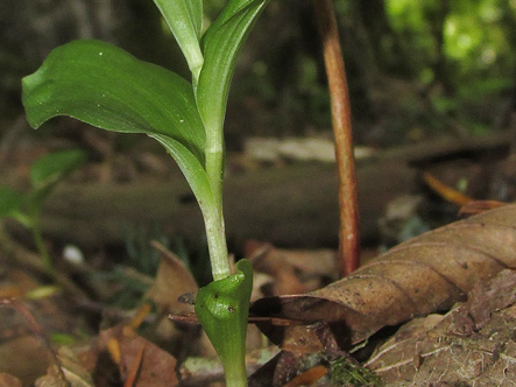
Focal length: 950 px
- viewer distance to the log on forest floor at pixel (x=253, y=199): 39.0 cm
- the green stem at pixel (x=231, y=352) z-depth: 19.4 cm
- distance camera to the spot at pixel (x=450, y=337): 21.3 cm
